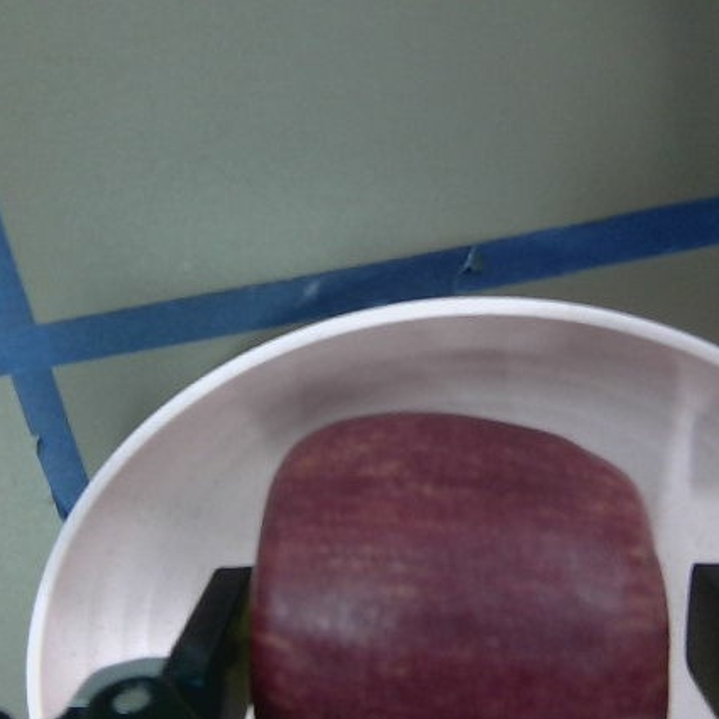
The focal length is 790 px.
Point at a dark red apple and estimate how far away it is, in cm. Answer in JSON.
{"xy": [459, 608], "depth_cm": 11.9}
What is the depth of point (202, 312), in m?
0.171
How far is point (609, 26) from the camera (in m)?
0.149
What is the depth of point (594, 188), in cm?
15.9
